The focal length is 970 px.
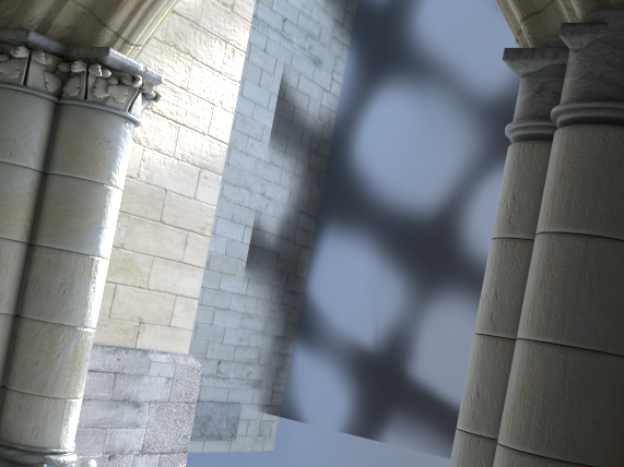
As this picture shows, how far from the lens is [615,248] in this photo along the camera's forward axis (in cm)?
198

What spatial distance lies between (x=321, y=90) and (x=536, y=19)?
242 cm

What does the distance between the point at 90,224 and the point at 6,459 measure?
2.56 ft

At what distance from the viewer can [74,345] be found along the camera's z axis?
3.03 m

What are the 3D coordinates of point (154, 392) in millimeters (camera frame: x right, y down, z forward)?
(-646, 652, 3929)

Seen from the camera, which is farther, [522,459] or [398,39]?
[398,39]

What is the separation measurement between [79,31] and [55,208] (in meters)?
0.58

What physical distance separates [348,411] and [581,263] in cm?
248

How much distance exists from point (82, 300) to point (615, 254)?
173 cm

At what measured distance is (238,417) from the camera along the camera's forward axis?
7.81 meters

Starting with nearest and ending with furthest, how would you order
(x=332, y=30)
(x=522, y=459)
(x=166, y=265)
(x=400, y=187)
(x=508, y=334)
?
(x=522, y=459)
(x=508, y=334)
(x=166, y=265)
(x=400, y=187)
(x=332, y=30)

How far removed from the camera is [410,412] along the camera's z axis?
13.7ft

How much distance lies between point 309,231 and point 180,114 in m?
0.96

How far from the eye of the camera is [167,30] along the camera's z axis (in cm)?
384

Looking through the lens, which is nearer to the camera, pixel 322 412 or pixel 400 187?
pixel 400 187

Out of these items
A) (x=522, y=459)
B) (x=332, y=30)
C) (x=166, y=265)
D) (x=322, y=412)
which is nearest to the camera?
(x=522, y=459)

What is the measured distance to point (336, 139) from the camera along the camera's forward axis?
15.2 feet

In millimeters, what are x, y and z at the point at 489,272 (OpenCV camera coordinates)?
(421, 93, 2304)

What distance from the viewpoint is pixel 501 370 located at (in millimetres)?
2200

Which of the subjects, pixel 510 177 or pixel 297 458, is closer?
pixel 510 177

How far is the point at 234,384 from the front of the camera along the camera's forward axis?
25.5 feet

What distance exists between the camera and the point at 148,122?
3794mm

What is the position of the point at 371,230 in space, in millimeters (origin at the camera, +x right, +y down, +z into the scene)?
(269, -10, 4437)
